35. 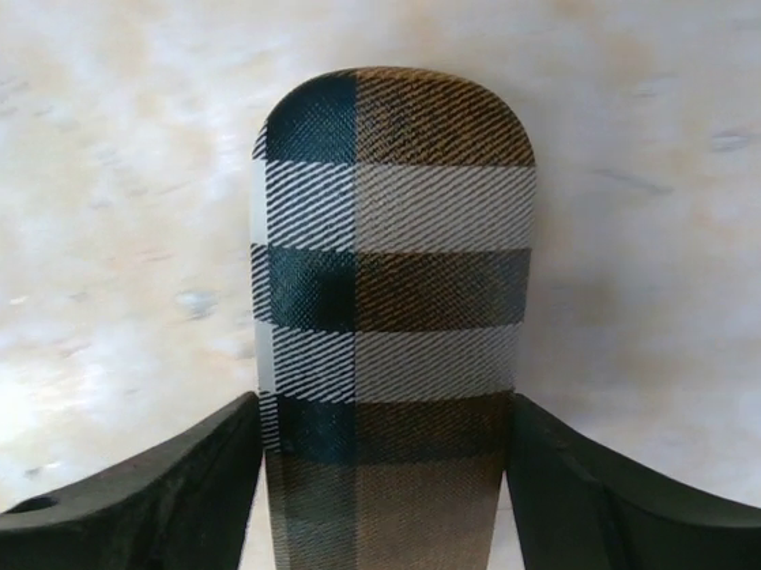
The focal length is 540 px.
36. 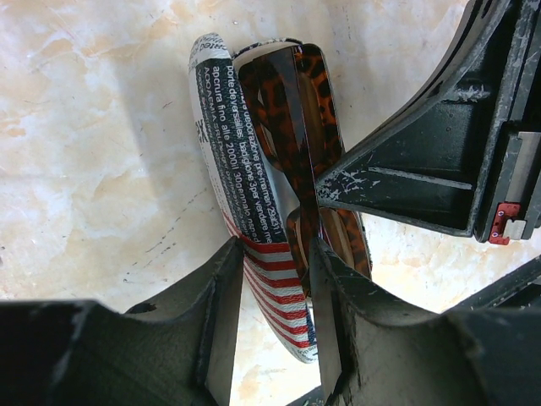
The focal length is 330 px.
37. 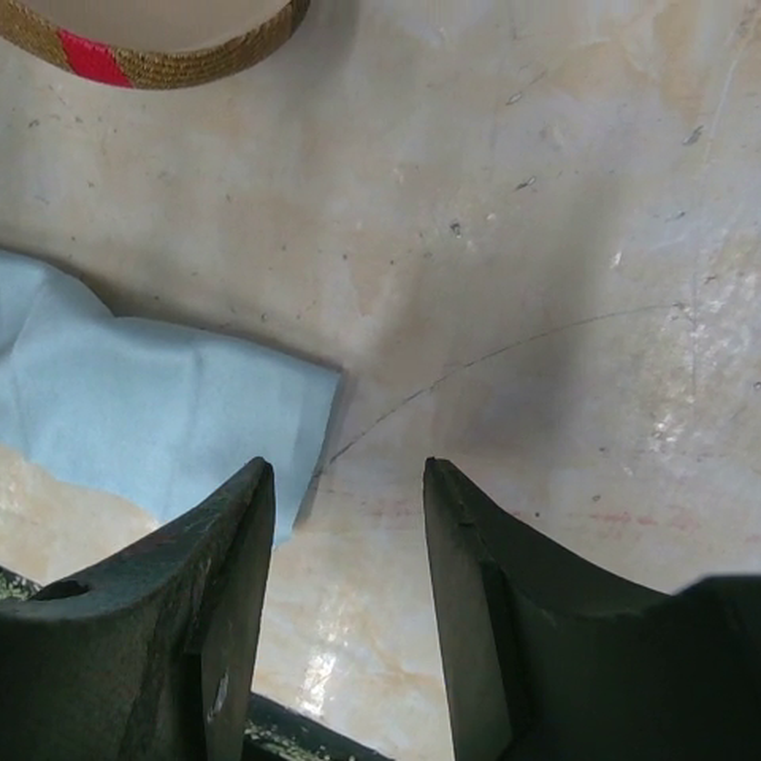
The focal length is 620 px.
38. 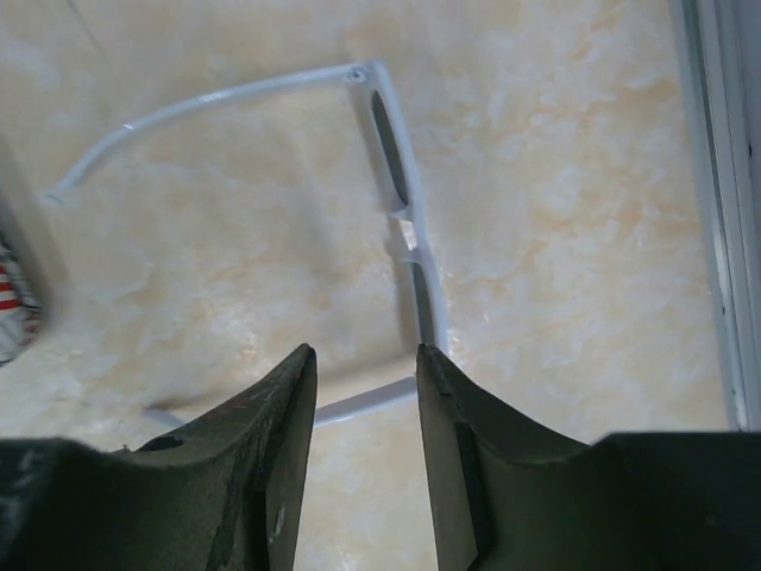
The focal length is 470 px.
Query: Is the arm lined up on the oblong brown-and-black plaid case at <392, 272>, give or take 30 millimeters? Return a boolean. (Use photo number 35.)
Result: false
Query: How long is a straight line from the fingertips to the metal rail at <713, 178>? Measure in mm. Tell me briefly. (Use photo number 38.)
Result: The distance from the fingertips to the metal rail at <713, 178> is 228 millimeters.
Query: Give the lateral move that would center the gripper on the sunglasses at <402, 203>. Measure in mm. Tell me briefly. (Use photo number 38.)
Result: Taken left-right from the claw, the sunglasses at <402, 203> is located 15 millimeters to the right.
